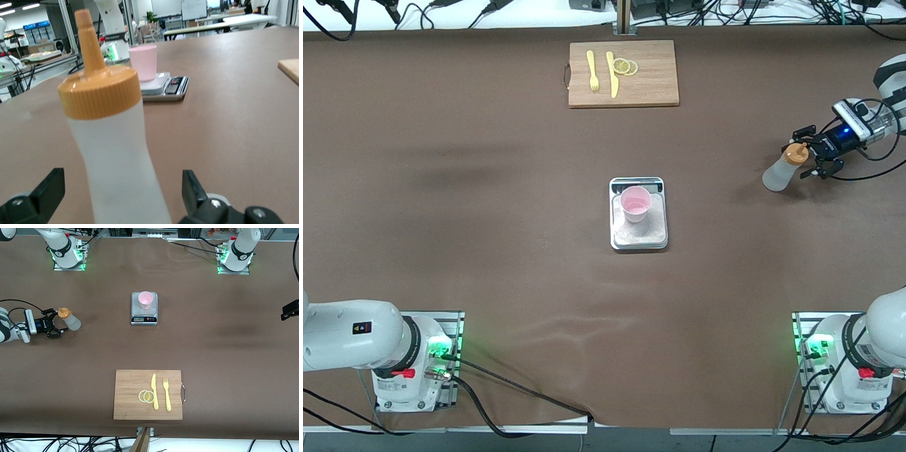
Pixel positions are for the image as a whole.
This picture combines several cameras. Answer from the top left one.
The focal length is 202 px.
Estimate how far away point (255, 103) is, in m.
0.401
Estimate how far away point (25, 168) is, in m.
0.321
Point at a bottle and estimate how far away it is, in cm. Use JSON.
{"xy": [119, 156], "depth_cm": 12.4}
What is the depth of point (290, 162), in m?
0.242
